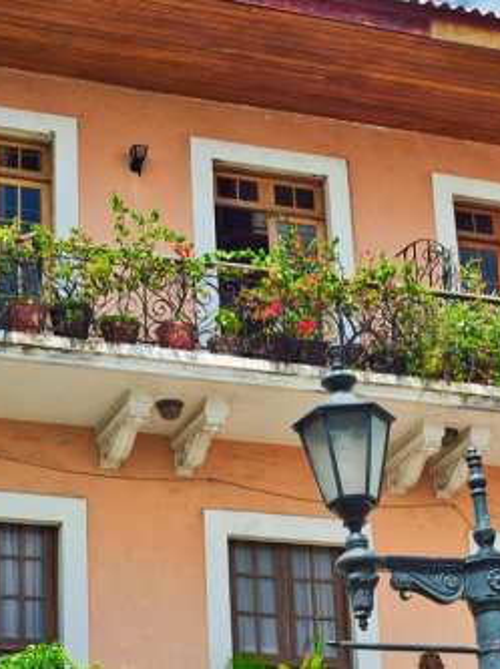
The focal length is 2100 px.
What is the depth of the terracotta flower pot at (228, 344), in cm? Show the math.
Endpoints: (209, 343), (243, 346)
Physical size ≈ 25.5 cm
Apparent size = √((243 − 209)² + (346 − 343)²) = 34 px
Depth = focal length × physical size ÷ apparent size = 2100 × 25.5 ÷ 34 = 1575.0 cm
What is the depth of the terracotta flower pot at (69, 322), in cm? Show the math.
Endpoints: (50, 316), (92, 316)
Physical size ≈ 30.0 cm
Apparent size = 92 − 50 = 42 px
Depth = focal length × physical size ÷ apparent size = 2100 × 30.0 ÷ 42 = 1500.0 cm
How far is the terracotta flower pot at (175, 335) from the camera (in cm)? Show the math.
Endpoints: (155, 335), (194, 335)
Physical size ≈ 28.4 cm
Apparent size = 194 − 155 = 39 px
Depth = focal length × physical size ÷ apparent size = 2100 × 28.4 ÷ 39 = 1529.2 cm
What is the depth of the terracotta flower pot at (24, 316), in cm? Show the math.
Endpoints: (8, 316), (43, 316)
Physical size ≈ 24.6 cm
Apparent size = 43 − 8 = 35 px
Depth = focal length × physical size ÷ apparent size = 2100 × 24.6 ÷ 35 = 1476.0 cm
